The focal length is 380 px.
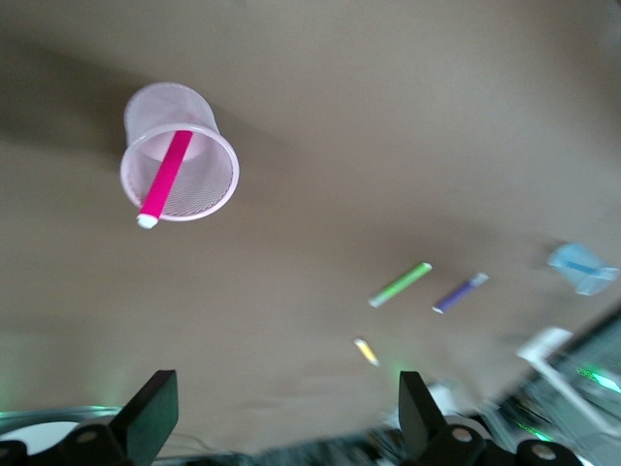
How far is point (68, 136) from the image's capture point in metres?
0.339

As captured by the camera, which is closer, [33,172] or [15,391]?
[33,172]

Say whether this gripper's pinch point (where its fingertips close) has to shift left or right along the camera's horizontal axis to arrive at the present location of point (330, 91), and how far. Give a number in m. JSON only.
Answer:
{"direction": "right", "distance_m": 0.029}

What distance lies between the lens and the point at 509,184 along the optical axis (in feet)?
2.123

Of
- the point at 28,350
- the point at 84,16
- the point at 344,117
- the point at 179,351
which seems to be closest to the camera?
the point at 84,16

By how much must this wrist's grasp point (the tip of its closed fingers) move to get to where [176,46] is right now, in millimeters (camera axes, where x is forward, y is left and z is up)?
(160, 109, 228)

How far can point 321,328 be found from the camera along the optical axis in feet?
2.366

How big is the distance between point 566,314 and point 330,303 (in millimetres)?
1020

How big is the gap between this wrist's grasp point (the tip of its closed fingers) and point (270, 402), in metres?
0.755

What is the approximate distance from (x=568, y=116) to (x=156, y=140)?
0.604m

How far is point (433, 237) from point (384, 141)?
252 millimetres

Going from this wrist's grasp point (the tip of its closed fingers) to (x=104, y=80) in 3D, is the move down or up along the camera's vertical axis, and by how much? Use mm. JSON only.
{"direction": "up", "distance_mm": 197}

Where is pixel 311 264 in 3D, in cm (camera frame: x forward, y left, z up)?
(58.7, 0.3, -4.2)

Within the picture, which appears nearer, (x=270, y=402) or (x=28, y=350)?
(x=28, y=350)

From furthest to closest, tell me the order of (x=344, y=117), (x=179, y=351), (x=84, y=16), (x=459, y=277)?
(x=459, y=277) > (x=179, y=351) > (x=344, y=117) > (x=84, y=16)

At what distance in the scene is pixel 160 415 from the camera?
0.134 metres

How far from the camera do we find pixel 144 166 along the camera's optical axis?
32.1 centimetres

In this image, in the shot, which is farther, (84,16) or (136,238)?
(136,238)

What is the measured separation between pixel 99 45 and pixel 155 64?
43 mm

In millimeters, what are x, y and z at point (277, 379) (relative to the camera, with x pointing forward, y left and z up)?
(789, 77, -298)

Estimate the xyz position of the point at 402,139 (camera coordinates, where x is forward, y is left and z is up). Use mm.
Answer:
(489, -115, 128)

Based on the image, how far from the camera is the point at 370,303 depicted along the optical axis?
0.727 m

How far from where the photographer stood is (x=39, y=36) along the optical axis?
0.940 ft

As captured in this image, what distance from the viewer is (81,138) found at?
344 millimetres

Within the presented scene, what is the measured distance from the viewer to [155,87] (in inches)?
13.24

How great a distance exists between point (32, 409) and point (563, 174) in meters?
0.970

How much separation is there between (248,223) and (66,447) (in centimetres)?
39.4
